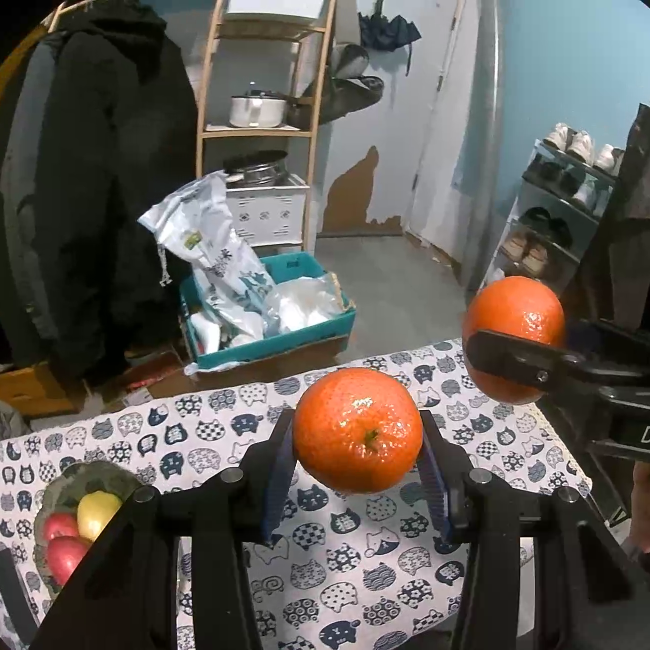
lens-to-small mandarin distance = 3.5 in
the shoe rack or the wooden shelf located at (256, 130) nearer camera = The wooden shelf
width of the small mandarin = 1.7 in
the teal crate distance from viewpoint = 24.2 in
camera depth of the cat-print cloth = 12.0 in
